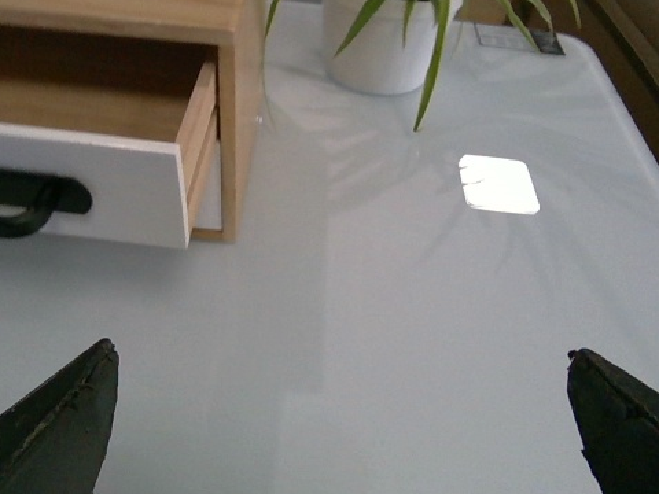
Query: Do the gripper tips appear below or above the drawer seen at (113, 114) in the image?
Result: below
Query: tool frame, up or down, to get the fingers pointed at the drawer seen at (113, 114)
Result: down
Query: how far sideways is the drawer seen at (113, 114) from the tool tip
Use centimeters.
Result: left: 14.7
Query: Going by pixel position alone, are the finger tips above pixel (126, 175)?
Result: no
